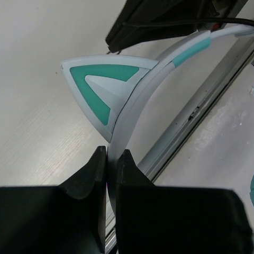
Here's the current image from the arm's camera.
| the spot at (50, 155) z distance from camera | 14 in |
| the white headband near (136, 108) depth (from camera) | 5 in |
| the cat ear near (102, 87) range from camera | 5 in |
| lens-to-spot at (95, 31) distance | 15 in |
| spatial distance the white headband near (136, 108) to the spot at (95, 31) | 13 in |
